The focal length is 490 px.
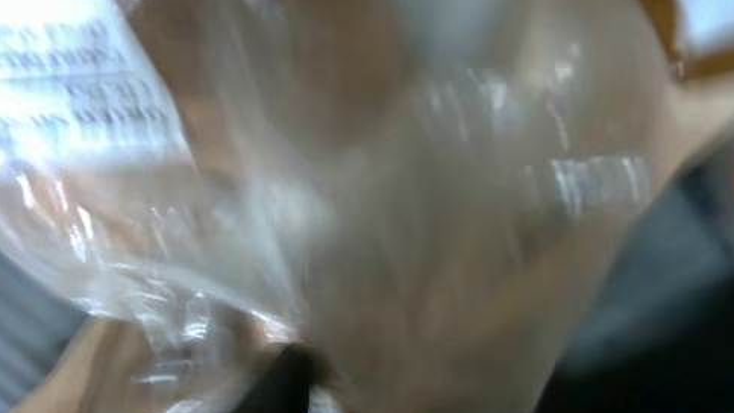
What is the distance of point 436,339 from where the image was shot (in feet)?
0.391

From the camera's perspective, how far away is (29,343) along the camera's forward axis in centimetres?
15.3

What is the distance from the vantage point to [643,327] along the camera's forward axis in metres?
0.137

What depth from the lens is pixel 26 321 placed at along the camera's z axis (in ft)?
0.486

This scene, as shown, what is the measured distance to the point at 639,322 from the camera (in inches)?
5.36

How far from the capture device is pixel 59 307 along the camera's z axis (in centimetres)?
14.4

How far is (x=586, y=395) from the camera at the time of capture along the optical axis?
5.77 inches
